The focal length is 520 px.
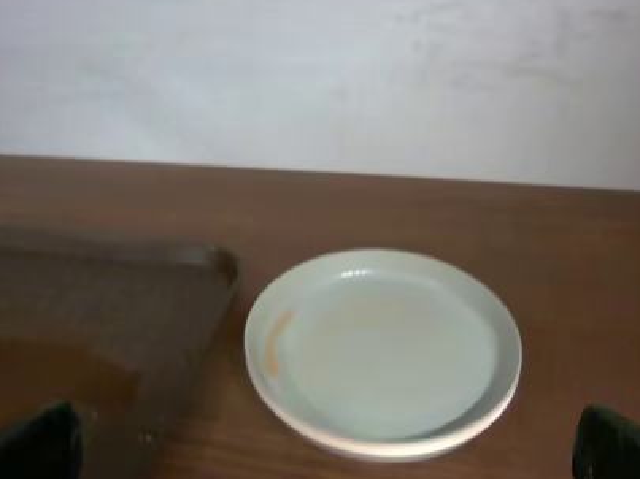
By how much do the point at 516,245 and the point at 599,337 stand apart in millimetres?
132

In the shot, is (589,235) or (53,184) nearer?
(589,235)

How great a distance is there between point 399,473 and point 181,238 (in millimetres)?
318

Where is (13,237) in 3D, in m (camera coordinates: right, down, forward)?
(-0.298, -0.002, 0.501)

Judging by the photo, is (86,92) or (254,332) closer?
(254,332)

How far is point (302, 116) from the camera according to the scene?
0.61m

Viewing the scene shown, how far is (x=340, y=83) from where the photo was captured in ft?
1.92

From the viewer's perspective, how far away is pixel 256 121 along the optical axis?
0.63 meters

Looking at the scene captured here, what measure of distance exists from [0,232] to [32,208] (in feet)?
0.24

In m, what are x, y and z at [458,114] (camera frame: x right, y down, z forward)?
(0.157, -0.141, 0.582)

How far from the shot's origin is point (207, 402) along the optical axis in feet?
1.11

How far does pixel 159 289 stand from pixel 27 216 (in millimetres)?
226

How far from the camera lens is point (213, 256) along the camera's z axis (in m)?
0.47

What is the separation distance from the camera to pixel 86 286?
1.462 ft

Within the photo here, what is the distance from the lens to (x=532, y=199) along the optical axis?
579mm

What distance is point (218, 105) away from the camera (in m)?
0.62

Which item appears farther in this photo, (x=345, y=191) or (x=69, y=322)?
(x=345, y=191)

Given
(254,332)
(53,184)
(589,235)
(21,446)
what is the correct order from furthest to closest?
(53,184) > (589,235) > (254,332) > (21,446)

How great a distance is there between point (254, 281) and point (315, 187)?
0.19 metres

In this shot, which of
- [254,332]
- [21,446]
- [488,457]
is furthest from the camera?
[254,332]

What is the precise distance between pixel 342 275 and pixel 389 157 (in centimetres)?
24.5

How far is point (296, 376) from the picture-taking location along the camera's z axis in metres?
0.35

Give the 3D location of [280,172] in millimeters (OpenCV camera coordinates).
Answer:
(-50, -85, 650)
